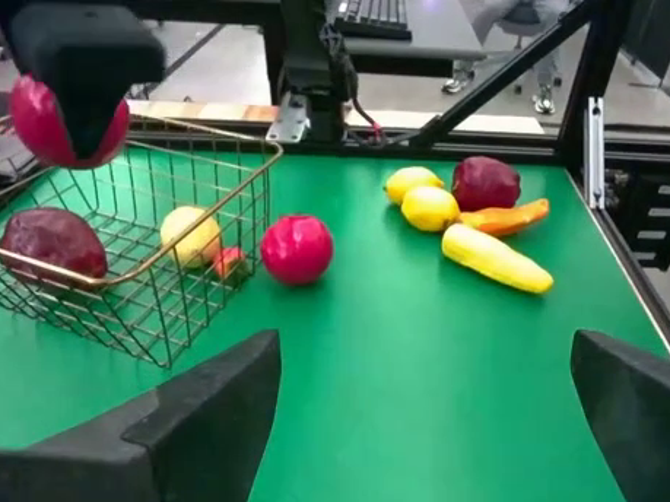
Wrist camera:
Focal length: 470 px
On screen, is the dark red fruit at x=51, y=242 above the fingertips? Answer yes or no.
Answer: Yes.
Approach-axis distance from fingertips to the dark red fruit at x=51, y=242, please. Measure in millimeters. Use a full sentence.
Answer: The axial distance from the jaws to the dark red fruit at x=51, y=242 is 299 mm.
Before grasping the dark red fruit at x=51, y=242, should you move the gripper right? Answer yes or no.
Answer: No.
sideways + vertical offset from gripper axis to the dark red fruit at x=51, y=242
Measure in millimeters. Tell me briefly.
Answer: You'd move 308 mm left and 66 mm down.
